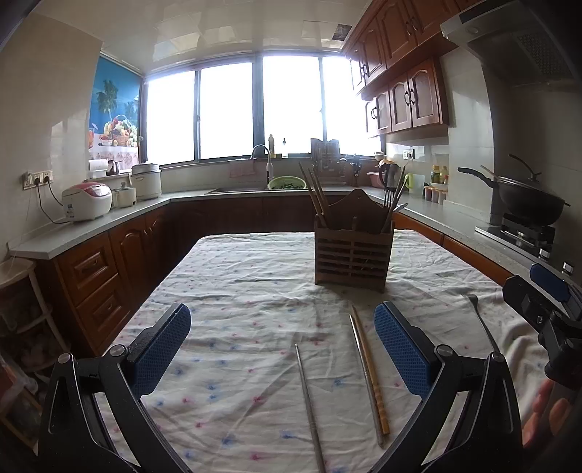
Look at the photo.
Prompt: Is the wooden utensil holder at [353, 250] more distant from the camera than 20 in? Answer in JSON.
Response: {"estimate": false}

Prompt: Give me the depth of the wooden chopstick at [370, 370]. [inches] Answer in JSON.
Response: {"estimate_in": 8.7}

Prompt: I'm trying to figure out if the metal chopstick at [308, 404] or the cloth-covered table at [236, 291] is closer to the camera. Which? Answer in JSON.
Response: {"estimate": "metal chopstick"}

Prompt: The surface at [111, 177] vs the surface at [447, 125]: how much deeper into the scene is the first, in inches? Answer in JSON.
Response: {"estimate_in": 23.4}

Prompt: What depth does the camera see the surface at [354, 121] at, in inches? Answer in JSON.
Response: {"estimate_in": 80.6}

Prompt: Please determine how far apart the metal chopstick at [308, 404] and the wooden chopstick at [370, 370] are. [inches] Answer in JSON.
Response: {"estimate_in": 3.4}

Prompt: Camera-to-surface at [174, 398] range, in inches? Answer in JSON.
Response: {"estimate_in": 7.2}

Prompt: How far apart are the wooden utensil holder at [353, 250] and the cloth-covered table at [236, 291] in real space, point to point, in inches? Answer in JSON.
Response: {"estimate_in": 9.1}

